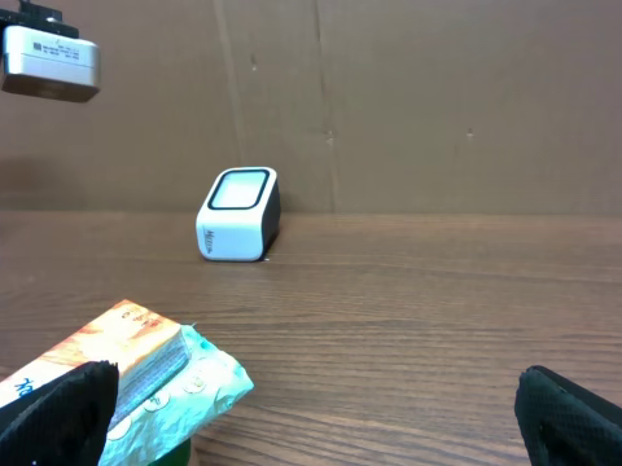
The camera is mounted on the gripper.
(1) If you stretched a string from the point at (550, 399) straight to the point at (55, 369), how long would it be? Round it. Answer in a sentence.
Solution: The point at (55, 369) lies at a distance from the point at (550, 399) of about 22 cm.
(2) How much is the distance from the point at (579, 123) to the point at (403, 177)? Round it. Answer in a sentence.
Solution: The Euclidean distance from the point at (579, 123) to the point at (403, 177) measures 22 cm.
(3) I'd like the distance from the camera to the point at (55, 369). Round it. Answer in a sentence.
Solution: The image puts the point at (55, 369) at a depth of 21 cm.
